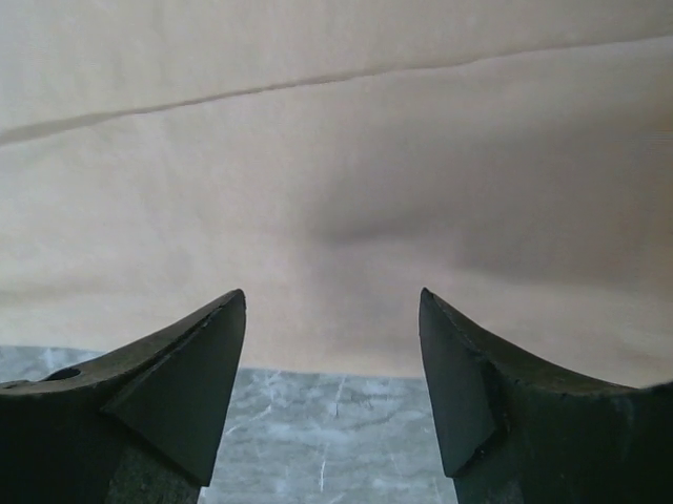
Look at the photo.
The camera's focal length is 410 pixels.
Prompt: Fingertips to the tan cloth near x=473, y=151, what's the distance (centimeters)? Round it.
Response: Approximately 7 cm.

